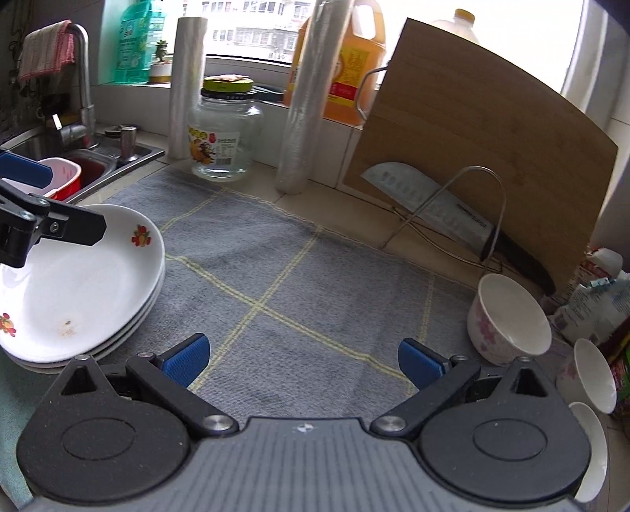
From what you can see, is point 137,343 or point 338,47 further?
point 338,47

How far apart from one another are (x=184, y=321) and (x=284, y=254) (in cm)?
13.1

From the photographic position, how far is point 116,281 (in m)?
0.23

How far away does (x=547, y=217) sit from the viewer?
27.6 centimetres

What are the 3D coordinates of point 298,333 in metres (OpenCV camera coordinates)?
(-0.006, 0.054, 0.246)

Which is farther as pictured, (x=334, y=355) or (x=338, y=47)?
(x=338, y=47)

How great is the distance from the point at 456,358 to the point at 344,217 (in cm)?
32.7

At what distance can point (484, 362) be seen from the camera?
0.26 metres

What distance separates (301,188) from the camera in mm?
418

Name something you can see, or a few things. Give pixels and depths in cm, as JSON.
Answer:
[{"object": "plates", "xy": [79, 284], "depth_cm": 21.8}]

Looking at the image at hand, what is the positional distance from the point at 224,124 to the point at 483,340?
401 millimetres

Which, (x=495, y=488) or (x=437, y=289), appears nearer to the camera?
(x=495, y=488)

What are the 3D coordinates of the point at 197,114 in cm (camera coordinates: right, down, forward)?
(-15.2, -21.9, 35.0)

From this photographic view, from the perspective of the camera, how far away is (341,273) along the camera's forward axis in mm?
312

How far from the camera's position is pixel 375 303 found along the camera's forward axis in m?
0.29

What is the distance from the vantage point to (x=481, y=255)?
12.45 inches

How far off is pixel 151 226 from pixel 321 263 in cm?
17.9

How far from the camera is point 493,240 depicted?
0.960 feet
